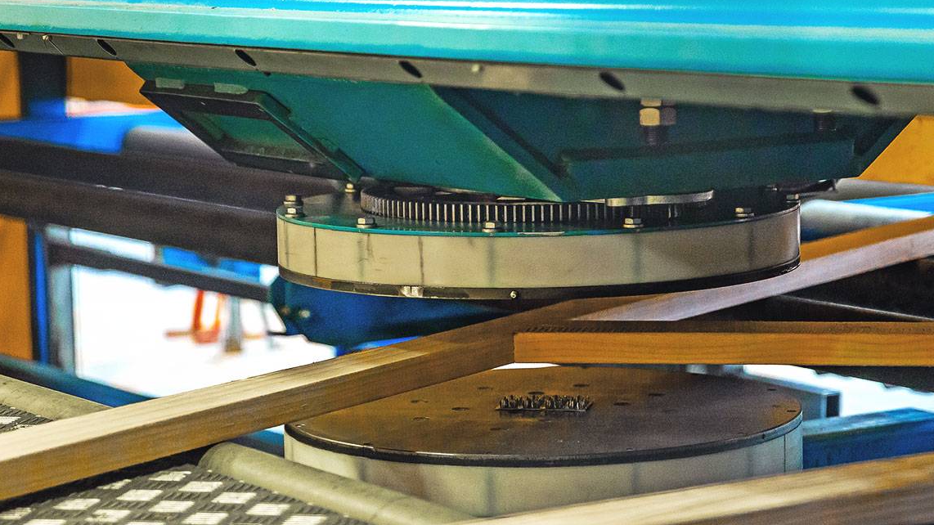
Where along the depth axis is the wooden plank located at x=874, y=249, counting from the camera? Along the camera's viewing axis, the wooden plank located at x=874, y=249 is 2.68 m out.
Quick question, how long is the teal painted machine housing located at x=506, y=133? In the real world, the longest dimension of the teal painted machine housing located at x=506, y=133 is about 0.67 m.
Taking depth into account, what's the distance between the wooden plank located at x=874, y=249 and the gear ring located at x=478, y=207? Straight-line distance, the wooden plank located at x=874, y=249 to the gear ring located at x=478, y=207: 0.61 m.
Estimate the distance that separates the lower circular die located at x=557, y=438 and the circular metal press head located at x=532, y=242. The direct distance between the lower circular die located at x=557, y=438 and the circular metal press head located at x=532, y=242 works out to 0.19 m.
